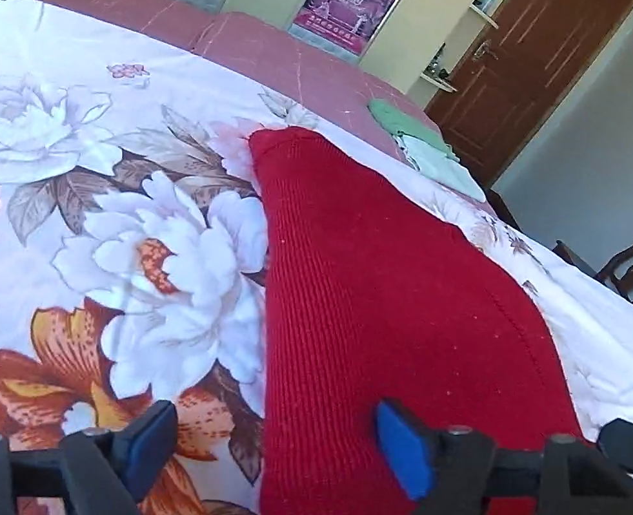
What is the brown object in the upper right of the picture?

It is a brown door with a handle.

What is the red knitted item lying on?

The red knitted item is lying on a white sheet with a floral print.

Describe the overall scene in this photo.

The photo shows a room with a red knitted garment laid on a floral-printed sheet. Black gripper parts, one with a blue pad, are visible along the near edge. Farther back there are pinkish fabric, some folded cloths, a brown door and a pale wall.

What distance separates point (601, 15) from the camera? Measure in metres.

2.50

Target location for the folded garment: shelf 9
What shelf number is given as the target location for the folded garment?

The target location is shelf 9.

